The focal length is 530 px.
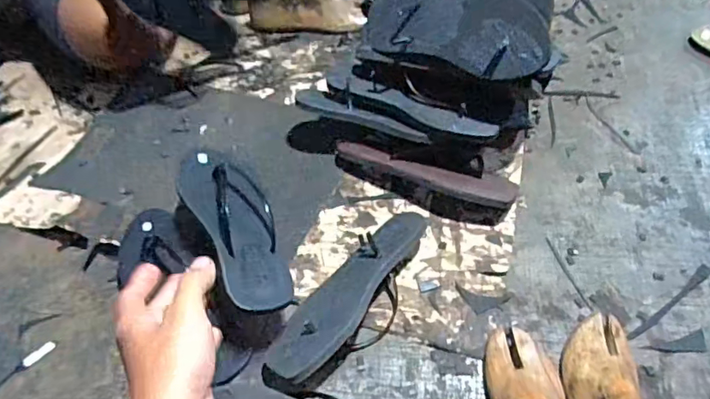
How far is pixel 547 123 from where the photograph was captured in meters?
0.845

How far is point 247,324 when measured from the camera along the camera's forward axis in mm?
648

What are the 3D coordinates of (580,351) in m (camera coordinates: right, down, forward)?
(0.263, 0.177, 0.585)

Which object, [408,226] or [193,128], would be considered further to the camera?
[193,128]

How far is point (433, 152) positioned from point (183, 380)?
0.503 metres

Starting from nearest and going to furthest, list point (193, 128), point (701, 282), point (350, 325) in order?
1. point (350, 325)
2. point (701, 282)
3. point (193, 128)

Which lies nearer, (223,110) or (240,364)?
(240,364)

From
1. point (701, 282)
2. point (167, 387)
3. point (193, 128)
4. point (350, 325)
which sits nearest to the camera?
point (167, 387)

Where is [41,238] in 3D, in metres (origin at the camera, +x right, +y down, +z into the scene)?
(-0.414, 0.054, 0.754)

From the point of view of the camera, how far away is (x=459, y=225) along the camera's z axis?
2.383 ft

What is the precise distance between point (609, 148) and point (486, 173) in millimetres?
209

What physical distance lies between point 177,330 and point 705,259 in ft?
2.224

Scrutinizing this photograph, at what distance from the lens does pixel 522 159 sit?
796mm

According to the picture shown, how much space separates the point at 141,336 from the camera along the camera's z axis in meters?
0.339

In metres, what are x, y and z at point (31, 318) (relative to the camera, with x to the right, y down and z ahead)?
(-0.395, 0.148, 0.691)

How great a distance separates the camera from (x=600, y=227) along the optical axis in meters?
0.721

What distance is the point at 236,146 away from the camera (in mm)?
834

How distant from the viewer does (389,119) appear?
29.92 inches

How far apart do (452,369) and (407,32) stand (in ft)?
1.424

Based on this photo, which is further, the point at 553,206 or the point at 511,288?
the point at 553,206

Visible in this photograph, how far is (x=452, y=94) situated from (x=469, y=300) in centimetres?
27.0

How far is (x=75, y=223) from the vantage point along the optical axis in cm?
74.7

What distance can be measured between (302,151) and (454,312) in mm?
343
